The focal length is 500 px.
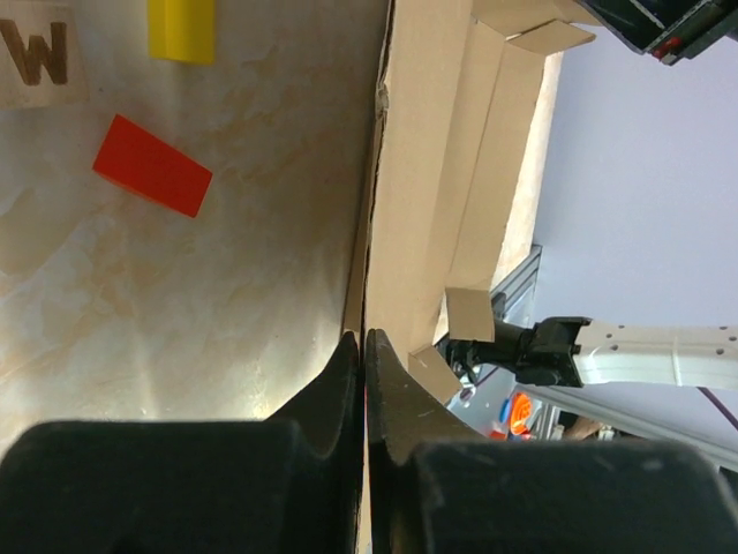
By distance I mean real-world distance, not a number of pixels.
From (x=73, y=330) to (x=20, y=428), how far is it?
0.145 feet

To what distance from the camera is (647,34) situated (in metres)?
0.330

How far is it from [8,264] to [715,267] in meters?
0.911

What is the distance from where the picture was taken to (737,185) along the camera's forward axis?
0.733 metres

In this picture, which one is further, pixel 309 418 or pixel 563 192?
pixel 563 192

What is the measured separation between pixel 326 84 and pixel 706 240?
730 millimetres

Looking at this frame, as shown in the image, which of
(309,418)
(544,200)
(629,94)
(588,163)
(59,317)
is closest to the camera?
(309,418)

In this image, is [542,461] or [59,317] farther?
[59,317]

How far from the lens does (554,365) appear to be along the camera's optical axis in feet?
2.013

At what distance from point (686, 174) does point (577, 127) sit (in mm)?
181

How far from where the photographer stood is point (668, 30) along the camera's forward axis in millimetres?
320

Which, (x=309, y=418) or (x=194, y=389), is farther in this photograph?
(x=194, y=389)

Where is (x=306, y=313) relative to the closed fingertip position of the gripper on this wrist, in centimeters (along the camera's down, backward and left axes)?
(0.7, -20.8, 4.4)

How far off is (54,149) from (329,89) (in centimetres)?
17.5

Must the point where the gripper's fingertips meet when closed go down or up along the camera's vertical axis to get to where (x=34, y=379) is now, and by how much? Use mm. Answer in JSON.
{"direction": "down", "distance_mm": 23}

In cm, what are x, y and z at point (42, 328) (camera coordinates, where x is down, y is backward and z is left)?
(2.1, -20.2, 13.4)

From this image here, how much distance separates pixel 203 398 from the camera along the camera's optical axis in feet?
0.956

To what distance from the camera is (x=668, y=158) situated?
30.30 inches

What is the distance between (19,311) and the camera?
19.3cm

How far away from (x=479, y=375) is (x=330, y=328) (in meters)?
0.429

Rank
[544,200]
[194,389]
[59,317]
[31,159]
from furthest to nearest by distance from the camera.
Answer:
[544,200]
[194,389]
[59,317]
[31,159]

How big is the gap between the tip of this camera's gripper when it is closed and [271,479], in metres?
0.117

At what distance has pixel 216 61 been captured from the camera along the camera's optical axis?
0.793 feet

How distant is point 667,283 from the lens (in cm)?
83.5

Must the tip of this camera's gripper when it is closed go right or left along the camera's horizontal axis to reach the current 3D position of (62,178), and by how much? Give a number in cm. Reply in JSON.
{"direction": "left", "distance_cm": 12.0}

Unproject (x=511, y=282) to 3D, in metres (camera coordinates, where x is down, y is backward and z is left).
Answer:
(0.008, -0.820, -0.234)

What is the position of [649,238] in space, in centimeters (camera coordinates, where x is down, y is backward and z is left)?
(-6.4, -82.6, -46.7)
